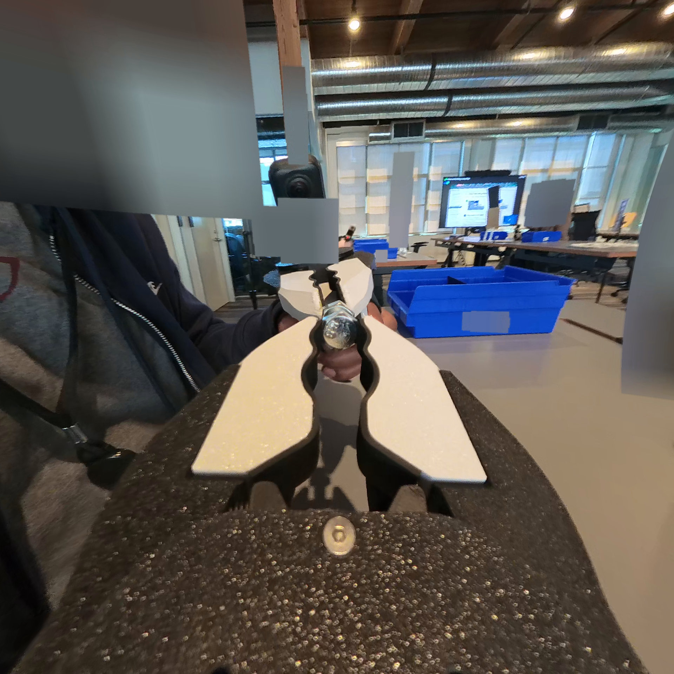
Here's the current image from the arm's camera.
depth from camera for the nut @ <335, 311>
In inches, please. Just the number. 5.3
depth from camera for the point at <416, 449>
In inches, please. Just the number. 2.7
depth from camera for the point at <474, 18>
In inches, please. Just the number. 136.6
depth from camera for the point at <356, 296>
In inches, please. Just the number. 6.5
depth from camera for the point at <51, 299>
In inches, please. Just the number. 8.4
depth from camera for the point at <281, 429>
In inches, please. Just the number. 2.9
